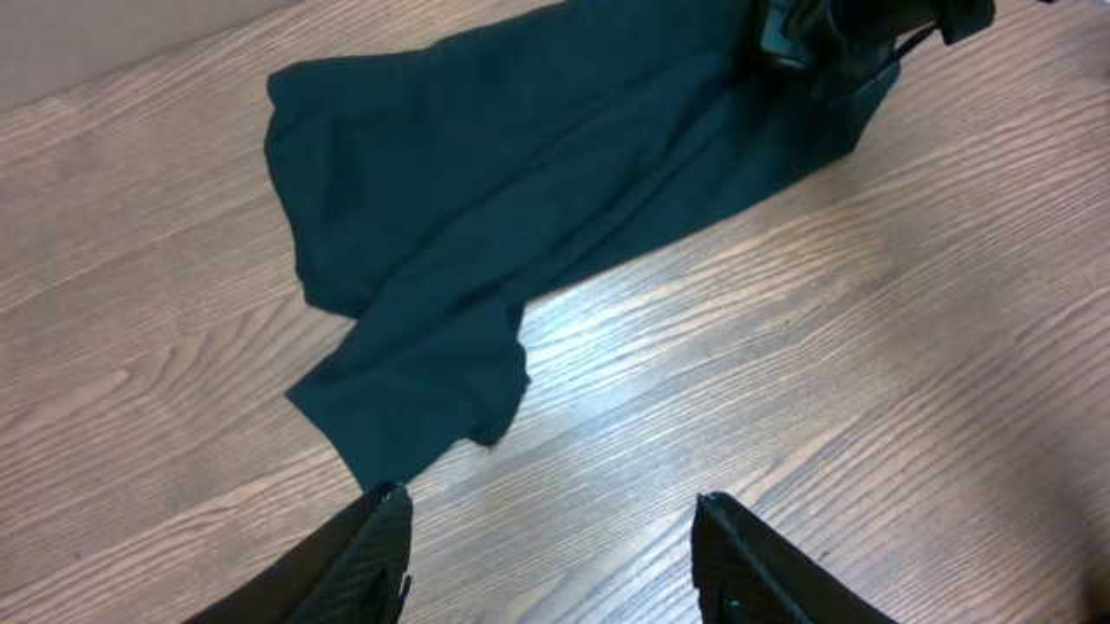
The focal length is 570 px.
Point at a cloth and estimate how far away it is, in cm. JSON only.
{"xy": [498, 158], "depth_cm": 47.5}
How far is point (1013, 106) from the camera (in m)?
0.503
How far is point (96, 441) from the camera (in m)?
0.422
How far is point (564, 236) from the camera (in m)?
0.460
